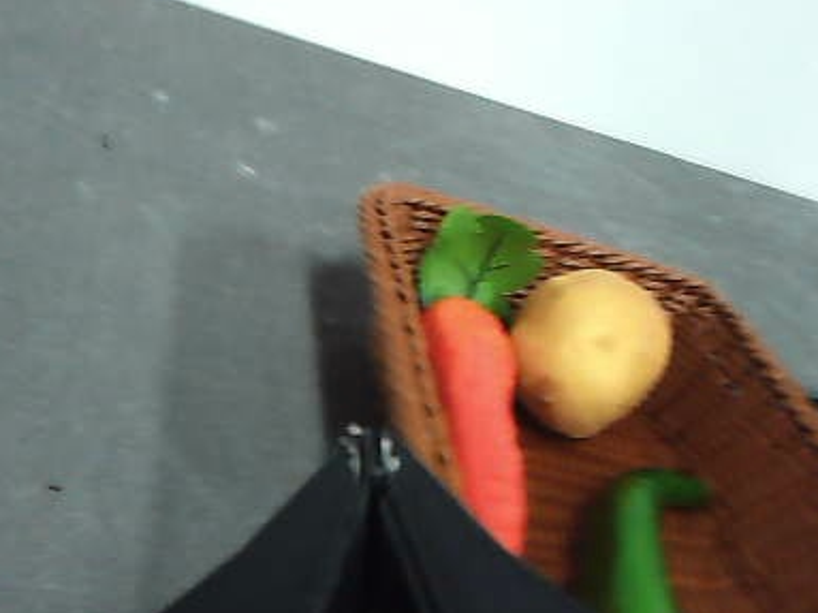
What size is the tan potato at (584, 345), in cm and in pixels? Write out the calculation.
Physical span ~ 6.2 cm
Endpoints: (530, 291), (642, 403)
Span in pixels = sqrt((642 - 530)**2 + (403 - 291)**2) = 158 px
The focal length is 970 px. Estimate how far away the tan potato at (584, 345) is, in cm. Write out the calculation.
Distance from the camera = focal length * physical span / span in pixels = 970 * 6.2 / 158 = 38.1 cm
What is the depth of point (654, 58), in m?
0.852
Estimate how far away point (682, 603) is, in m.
0.344
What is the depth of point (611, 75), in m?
0.855
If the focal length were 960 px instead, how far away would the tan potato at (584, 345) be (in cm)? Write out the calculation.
Distance from the camera = focal length * physical span / span in pixels = 960 * 6.2 / 158 = 37.7 cm
